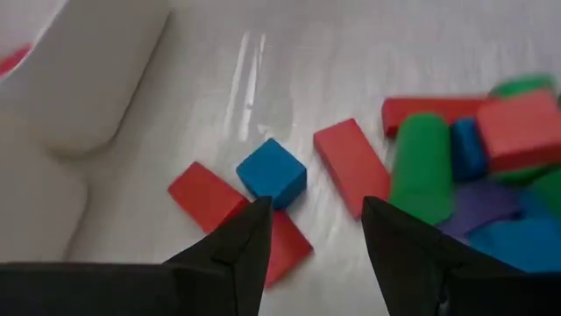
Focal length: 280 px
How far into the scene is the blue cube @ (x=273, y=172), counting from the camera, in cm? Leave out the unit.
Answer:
16.2
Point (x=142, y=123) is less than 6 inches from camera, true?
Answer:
No
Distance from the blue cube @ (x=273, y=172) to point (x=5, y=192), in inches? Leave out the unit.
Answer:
5.2
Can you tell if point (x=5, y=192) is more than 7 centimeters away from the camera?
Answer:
Yes
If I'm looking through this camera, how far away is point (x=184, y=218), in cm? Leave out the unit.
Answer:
18.6
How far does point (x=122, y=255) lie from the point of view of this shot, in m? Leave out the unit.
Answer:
0.179
